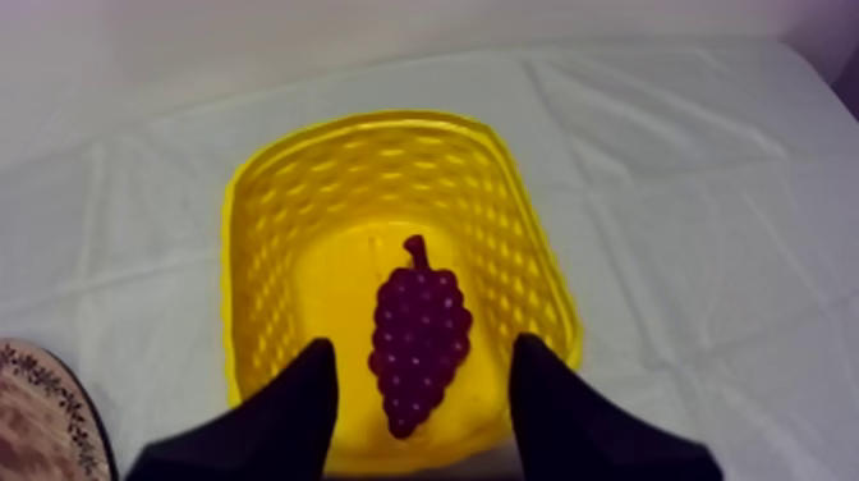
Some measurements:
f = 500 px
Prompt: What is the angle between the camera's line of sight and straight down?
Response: Roughly 32°.

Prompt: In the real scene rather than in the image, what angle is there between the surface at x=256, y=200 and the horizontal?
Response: Roughly 85°.

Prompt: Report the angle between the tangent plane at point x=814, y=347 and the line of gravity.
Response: Roughly 90°.

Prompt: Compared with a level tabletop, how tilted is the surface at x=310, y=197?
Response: Roughly 84°.

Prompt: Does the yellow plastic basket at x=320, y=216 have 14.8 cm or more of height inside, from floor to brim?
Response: No.

